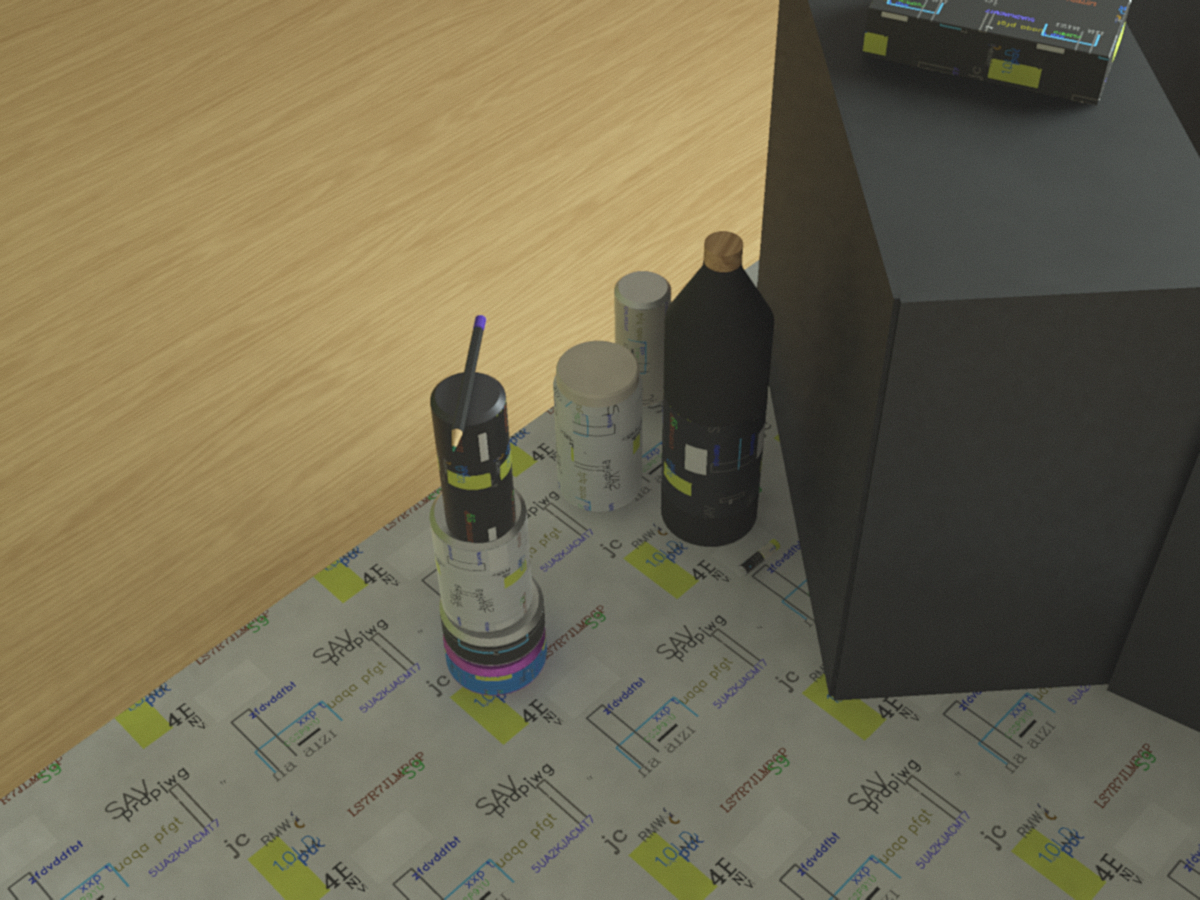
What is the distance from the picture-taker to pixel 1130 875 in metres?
1.159

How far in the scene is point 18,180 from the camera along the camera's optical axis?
124.63 inches

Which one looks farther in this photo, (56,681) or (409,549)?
(56,681)

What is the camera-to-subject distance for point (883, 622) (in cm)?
119.4

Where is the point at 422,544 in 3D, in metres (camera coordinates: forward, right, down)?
(1.389, -0.159, 0.085)

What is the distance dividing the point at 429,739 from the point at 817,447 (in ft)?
1.289

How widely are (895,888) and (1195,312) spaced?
0.476 meters

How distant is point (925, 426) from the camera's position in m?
1.035

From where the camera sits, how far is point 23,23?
3.575m

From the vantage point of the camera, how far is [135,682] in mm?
2314

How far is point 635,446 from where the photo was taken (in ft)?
4.483

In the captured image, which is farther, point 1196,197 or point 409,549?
point 409,549

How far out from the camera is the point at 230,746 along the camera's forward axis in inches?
49.11

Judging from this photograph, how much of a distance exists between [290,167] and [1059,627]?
7.614 ft

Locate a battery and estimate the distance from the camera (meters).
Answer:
(759,557), 1.360 meters

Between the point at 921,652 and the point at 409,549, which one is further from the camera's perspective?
the point at 409,549

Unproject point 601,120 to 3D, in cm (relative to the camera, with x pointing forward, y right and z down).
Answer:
(327.9, 0.3, -69.7)

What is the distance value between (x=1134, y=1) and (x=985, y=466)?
22.05 inches
